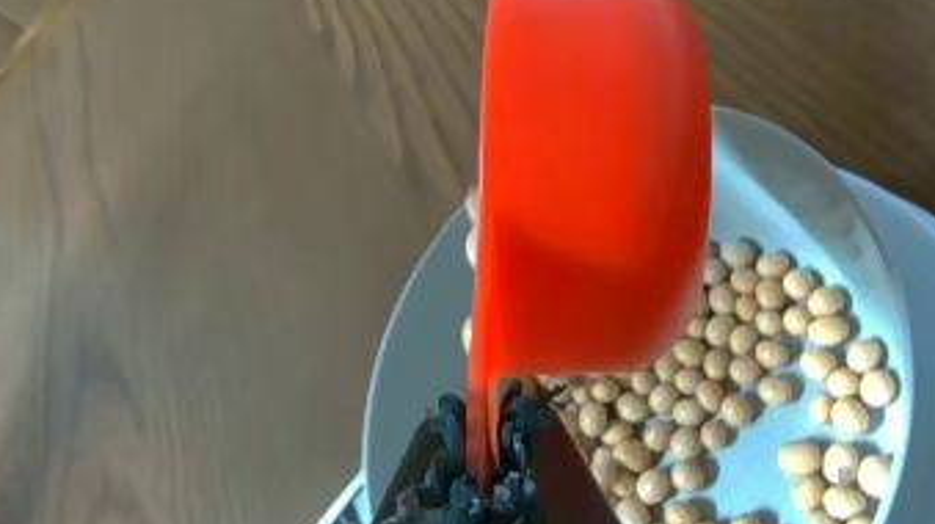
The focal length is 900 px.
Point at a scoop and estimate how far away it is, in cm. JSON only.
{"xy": [597, 86], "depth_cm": 9.9}
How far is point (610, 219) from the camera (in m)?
0.096
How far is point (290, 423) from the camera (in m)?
0.357
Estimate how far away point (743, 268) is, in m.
0.203
